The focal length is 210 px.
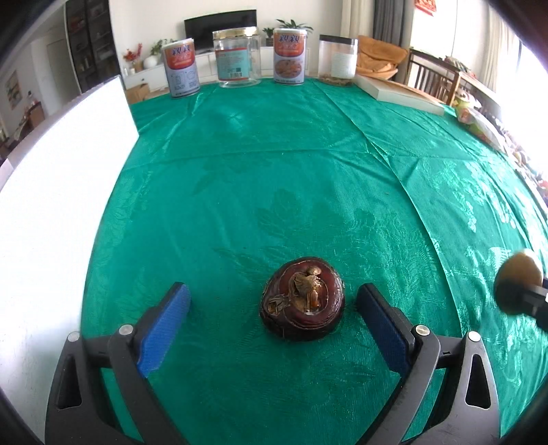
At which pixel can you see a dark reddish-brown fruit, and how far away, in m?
[303, 299], 0.092 m

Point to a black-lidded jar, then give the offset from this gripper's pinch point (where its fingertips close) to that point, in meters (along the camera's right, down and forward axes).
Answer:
(337, 56), offset (0.136, -0.383, 0.183)

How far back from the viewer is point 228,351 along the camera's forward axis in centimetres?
9.6

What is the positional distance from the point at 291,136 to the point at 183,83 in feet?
0.908

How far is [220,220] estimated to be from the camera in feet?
0.482

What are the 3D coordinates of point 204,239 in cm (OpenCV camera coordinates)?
(-4.5, 0.9, 13.8)

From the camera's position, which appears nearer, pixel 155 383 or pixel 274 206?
pixel 155 383

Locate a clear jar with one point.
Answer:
(237, 58)

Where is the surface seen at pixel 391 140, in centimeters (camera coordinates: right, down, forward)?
(15.3, -11.0, 22.1)

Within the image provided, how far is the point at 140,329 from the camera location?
66 millimetres

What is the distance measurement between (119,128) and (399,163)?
1.065ft

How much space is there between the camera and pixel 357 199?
15.8 centimetres

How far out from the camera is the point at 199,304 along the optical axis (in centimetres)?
11.1

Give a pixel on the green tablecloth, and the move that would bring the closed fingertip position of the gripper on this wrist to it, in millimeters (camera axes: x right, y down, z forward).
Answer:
[274,171], offset (3, -82, 47)

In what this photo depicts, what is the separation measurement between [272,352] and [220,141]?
0.203 meters

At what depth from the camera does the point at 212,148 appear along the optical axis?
0.204m

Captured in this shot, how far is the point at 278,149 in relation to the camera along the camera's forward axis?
0.654 ft

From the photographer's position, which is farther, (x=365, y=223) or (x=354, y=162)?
(x=354, y=162)

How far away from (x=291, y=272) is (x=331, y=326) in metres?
0.032

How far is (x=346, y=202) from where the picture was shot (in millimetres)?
156

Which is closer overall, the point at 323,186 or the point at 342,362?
the point at 342,362

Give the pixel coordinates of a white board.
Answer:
(62, 192)
